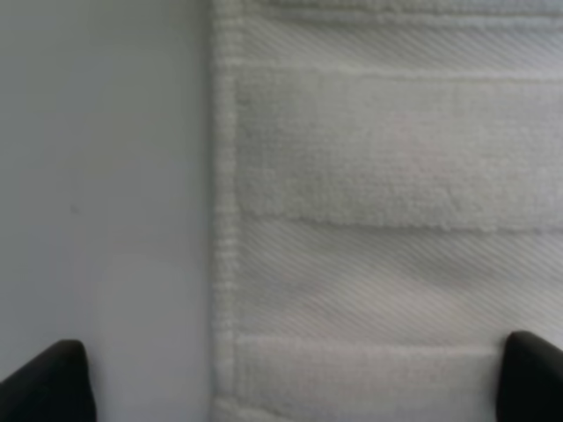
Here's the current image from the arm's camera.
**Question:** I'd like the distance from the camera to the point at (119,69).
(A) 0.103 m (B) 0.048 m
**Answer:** A

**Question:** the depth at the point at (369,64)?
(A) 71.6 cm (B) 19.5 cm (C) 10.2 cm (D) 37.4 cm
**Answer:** C

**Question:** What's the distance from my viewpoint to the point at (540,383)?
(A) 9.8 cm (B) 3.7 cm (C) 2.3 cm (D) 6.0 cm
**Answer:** A

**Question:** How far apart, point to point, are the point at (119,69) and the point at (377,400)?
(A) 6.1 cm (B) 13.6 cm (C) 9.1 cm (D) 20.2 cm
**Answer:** C

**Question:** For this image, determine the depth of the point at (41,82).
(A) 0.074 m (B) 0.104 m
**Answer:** B

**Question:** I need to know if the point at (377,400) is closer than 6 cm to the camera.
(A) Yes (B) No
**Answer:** B

